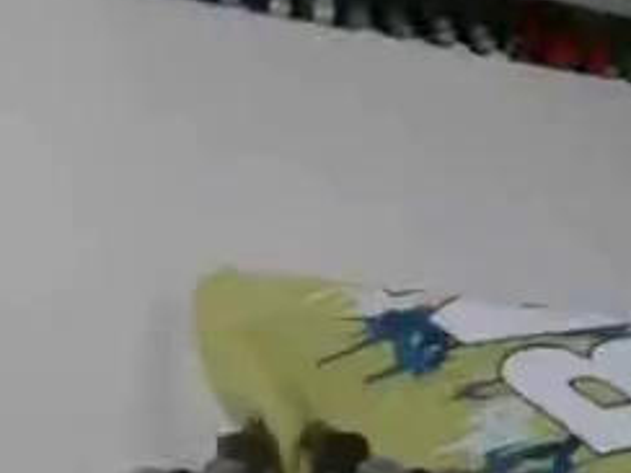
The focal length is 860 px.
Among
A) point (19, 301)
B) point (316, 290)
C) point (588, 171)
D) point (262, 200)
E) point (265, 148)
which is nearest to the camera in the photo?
point (19, 301)

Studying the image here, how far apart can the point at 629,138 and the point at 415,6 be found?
1.041 metres

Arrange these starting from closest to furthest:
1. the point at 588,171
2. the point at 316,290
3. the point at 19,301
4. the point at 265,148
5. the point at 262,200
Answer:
1. the point at 19,301
2. the point at 316,290
3. the point at 262,200
4. the point at 265,148
5. the point at 588,171

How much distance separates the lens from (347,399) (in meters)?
0.254

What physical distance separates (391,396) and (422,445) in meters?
0.019

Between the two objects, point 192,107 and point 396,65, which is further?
point 396,65

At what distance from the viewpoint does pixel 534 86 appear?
1.867ft

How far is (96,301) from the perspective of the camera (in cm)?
27.3

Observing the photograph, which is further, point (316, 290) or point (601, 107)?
point (601, 107)

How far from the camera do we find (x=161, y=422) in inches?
9.23

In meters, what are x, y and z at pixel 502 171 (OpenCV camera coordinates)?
(0.094, -0.033, 0.444)

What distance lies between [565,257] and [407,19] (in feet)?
3.794

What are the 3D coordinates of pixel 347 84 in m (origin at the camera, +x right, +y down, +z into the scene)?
(0.017, -0.088, 0.495)

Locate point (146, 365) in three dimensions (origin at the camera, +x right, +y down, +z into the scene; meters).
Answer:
(-0.051, 0.039, 0.253)

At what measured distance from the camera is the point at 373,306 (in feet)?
0.975

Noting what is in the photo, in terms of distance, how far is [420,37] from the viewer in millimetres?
1427

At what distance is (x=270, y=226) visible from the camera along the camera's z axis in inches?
13.39

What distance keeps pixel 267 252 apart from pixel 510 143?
0.672 ft

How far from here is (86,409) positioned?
232 millimetres

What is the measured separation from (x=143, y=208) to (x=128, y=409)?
113mm

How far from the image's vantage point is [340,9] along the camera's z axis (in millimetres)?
1428

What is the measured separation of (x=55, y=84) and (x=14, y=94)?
2.5 centimetres

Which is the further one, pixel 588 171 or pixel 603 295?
pixel 588 171
